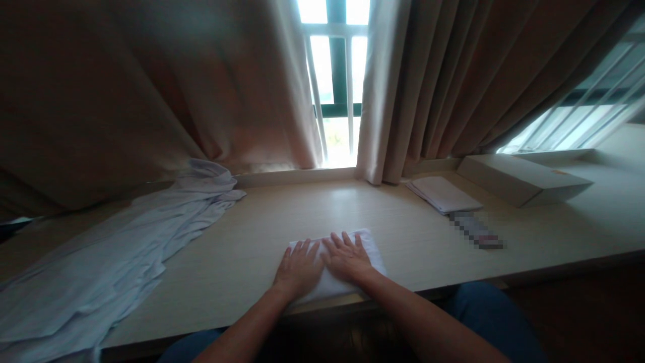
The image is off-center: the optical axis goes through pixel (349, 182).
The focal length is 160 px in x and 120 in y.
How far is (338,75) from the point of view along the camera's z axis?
605mm

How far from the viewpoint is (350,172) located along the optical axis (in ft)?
2.677

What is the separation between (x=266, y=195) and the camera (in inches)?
29.85

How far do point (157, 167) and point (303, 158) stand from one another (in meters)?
0.678

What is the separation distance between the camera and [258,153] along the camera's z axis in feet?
2.354

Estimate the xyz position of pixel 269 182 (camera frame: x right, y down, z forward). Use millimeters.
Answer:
(-392, -2, 783)

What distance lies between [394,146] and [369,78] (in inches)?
11.79

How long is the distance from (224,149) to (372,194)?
69.2cm

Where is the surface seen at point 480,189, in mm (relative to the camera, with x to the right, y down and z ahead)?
(637, 44, 777)

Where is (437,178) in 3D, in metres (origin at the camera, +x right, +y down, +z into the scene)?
(0.407, -0.028, 0.739)

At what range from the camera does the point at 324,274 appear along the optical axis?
1.231ft

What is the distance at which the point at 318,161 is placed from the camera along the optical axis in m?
0.778

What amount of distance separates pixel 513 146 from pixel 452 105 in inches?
63.03

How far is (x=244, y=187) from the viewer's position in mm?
765

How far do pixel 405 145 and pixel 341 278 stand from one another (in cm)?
59.4

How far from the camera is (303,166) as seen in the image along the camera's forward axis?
2.510 feet

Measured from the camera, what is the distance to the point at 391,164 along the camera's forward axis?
2.203ft

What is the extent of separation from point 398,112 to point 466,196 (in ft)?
1.609

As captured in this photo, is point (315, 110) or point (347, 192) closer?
point (315, 110)
